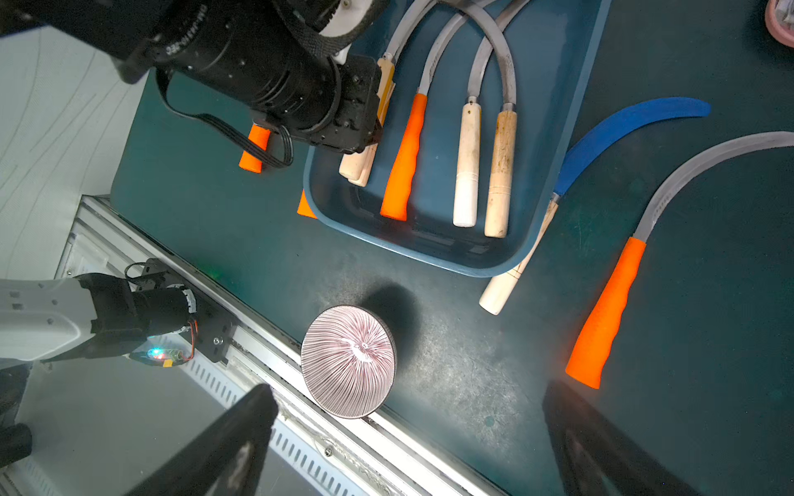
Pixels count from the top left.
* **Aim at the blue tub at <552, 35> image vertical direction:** Up
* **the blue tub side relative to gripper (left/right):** Right
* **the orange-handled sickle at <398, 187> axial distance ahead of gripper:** 26 centimeters
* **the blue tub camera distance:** 31 centimeters
